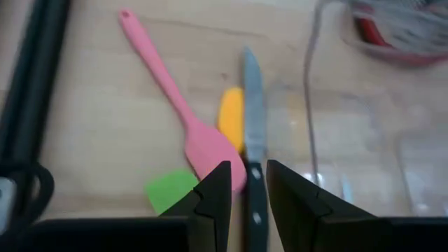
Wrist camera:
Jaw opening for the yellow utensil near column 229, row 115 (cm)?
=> 2.5 cm
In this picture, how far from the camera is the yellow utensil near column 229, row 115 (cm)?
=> 22.3 cm
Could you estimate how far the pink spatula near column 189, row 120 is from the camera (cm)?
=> 21.1 cm
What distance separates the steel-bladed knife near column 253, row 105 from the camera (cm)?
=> 23.3 cm
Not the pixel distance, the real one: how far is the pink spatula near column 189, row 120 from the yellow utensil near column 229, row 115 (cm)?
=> 4.0 cm
